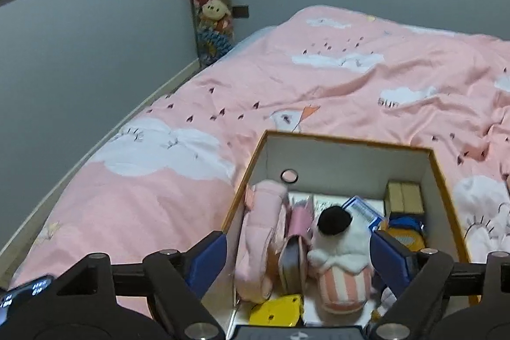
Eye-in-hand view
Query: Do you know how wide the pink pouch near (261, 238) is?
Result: 4.3 cm
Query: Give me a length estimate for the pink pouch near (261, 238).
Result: 12.6 cm
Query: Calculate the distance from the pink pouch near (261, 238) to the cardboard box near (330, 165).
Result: 15.7 cm
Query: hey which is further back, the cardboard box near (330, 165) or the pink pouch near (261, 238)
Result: the cardboard box
